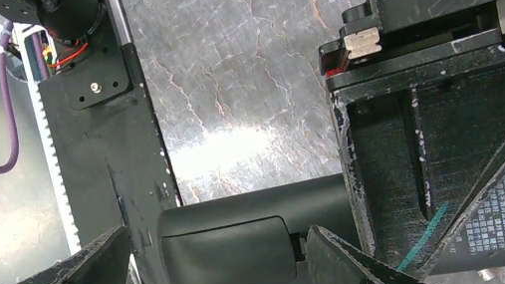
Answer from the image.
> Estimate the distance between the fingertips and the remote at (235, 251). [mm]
16
